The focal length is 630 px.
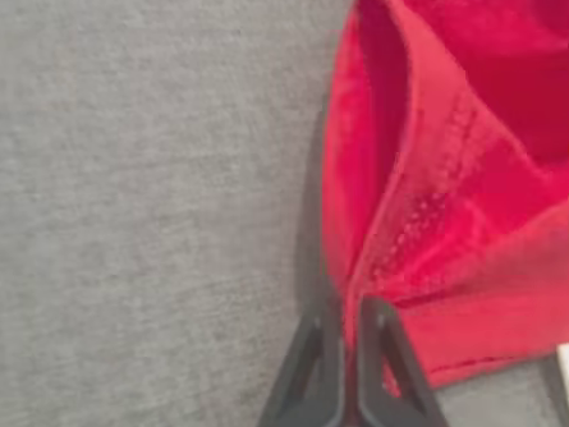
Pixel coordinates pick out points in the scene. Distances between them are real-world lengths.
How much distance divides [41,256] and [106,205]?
0.051 feet

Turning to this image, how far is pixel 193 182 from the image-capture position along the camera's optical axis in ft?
0.432

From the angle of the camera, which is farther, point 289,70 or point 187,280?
point 289,70

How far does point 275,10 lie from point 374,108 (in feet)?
0.168

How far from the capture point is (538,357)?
123 millimetres

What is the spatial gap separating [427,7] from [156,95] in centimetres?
6.2

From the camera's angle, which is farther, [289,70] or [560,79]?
[289,70]

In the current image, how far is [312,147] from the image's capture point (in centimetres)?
14.4

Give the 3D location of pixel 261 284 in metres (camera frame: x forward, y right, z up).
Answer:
(0.123, -0.004, -0.014)

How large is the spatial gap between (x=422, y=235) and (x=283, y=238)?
2.9 centimetres

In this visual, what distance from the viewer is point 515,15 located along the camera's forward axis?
135 mm

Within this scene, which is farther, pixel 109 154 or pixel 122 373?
pixel 109 154

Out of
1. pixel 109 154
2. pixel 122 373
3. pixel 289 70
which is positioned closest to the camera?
pixel 122 373

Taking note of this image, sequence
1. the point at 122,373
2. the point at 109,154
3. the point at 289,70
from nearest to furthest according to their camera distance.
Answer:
1. the point at 122,373
2. the point at 109,154
3. the point at 289,70

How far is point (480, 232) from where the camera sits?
12.4 cm

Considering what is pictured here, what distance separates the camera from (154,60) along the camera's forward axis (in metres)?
0.148

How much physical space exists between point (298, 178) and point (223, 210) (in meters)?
0.019

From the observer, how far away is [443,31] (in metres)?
0.138

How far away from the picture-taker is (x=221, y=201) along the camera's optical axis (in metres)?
0.131

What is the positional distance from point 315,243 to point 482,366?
0.138 feet

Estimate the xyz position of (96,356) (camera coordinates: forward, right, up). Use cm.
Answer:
(10.9, -3.1, -2.4)

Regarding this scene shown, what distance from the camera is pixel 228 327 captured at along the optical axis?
0.384 ft

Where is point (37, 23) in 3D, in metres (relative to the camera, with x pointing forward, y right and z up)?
(0.146, -0.052, 0.040)
